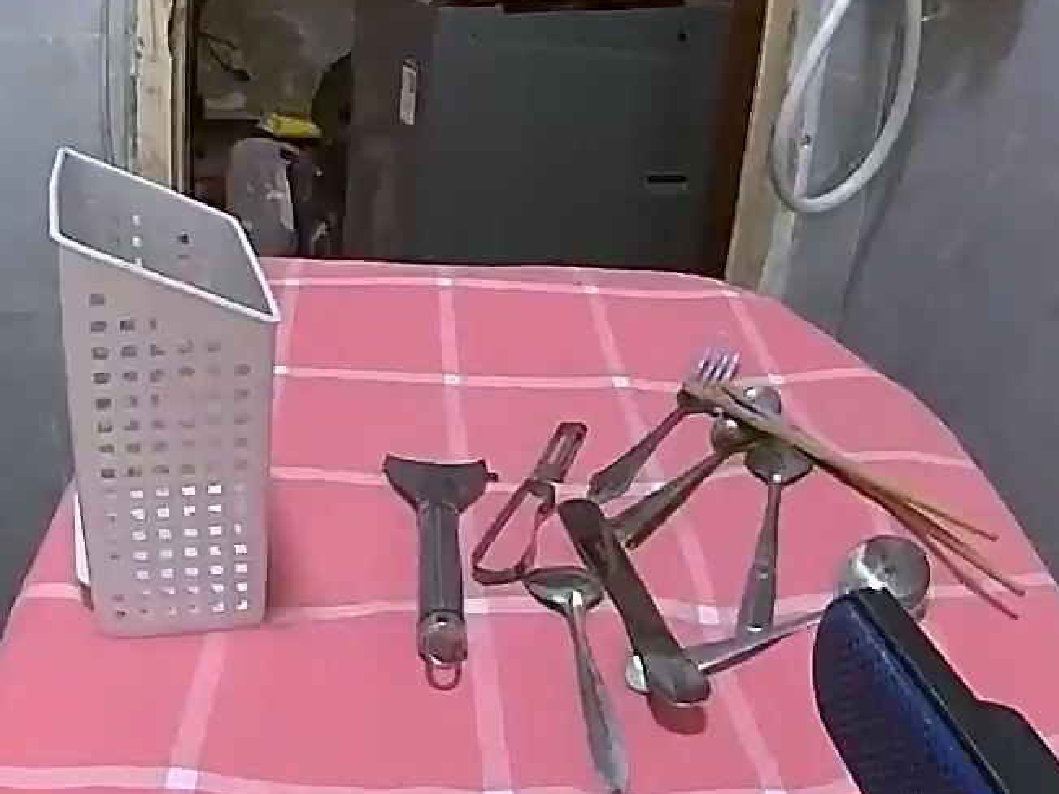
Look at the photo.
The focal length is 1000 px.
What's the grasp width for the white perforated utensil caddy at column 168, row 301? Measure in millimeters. That'd be about 69 mm.
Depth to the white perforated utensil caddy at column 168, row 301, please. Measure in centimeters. Close to 31.6 cm.
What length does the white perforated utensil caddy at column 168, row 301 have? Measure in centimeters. Approximately 18.4 cm.
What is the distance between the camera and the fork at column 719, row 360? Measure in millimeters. Estimated at 606 mm.
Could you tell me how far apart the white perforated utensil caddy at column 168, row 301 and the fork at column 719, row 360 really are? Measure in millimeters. That's roughly 401 mm.
